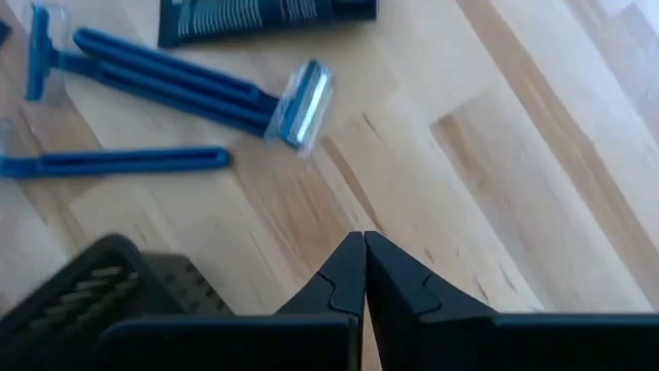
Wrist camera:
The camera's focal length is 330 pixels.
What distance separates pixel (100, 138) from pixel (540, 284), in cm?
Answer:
21.7 cm
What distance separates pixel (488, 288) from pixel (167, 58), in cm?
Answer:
18.0 cm
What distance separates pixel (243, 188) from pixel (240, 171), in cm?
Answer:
0.8 cm
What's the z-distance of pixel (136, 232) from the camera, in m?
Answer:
0.155 m
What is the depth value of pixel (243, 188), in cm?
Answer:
15.5 cm
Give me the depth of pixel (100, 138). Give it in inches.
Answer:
6.1 in
